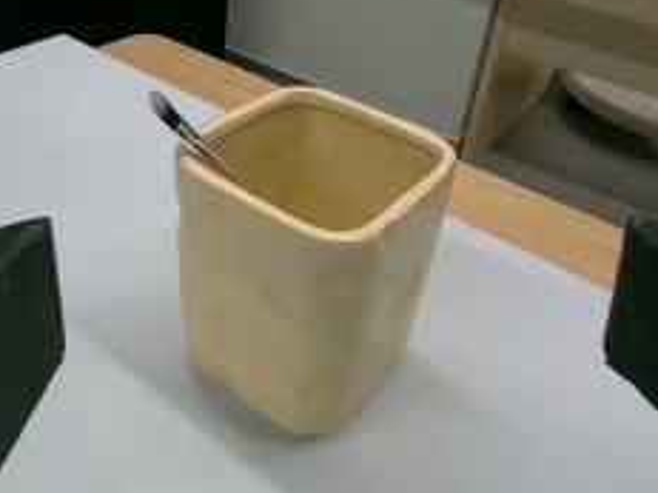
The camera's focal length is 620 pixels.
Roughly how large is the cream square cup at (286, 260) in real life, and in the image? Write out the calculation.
Real span ≈ 12.8 cm
Endpoints: (245, 399), (337, 94)
Apparent span = √((337 - 245)² + (399 - 94)²) = 319 px
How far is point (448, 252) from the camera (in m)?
0.346
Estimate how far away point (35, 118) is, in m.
0.438
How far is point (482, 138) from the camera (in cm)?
155.5
